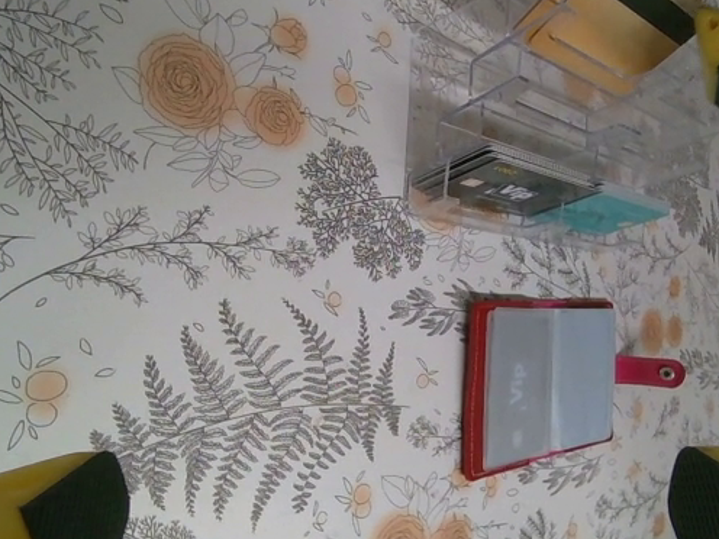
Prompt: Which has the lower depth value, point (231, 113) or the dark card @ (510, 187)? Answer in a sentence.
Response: Looking at point (231, 113) and the dark card @ (510, 187), the camera sits closer to point (231, 113).

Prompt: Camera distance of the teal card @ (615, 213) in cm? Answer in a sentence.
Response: The distance between the camera and the teal card @ (615, 213) comes out to 35.7 cm.

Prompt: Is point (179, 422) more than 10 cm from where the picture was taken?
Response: yep

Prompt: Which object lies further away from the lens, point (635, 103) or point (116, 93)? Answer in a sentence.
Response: Of point (635, 103) and point (116, 93), the camera is farther from point (635, 103).

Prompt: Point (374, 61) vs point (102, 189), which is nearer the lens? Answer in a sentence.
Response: From the camera's viewpoint, the closer of point (374, 61) and point (102, 189) is point (102, 189).

